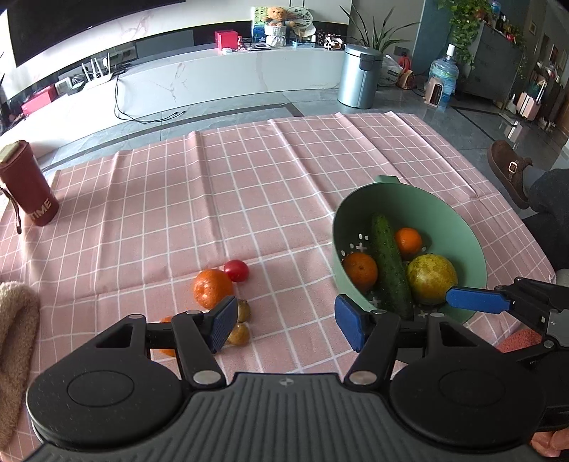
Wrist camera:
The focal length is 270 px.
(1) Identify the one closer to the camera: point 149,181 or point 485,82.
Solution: point 149,181
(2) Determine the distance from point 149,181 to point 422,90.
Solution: 2.47 m
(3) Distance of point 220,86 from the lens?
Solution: 1.40 m
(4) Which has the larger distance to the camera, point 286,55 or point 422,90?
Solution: point 422,90
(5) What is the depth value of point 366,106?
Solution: 1.49 m
